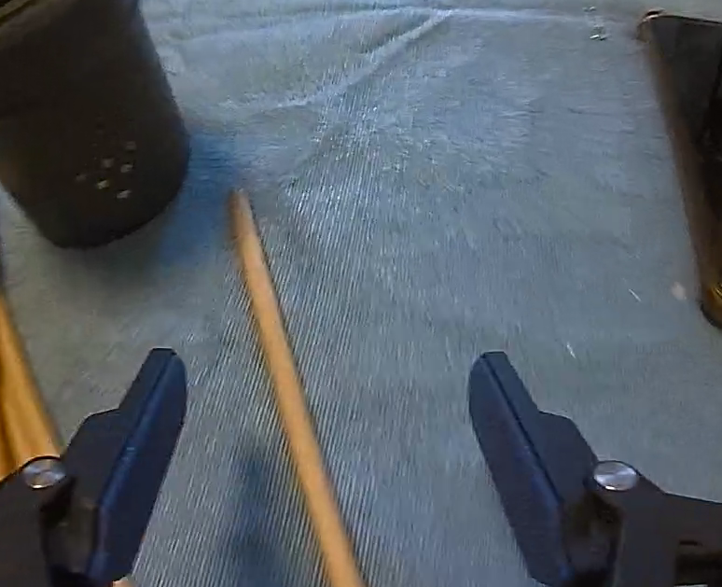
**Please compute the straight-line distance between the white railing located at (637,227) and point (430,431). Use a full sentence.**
I don't see the white railing anywhere in the frame.

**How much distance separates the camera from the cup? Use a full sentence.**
The cup has a depth from the camera of 138 mm.

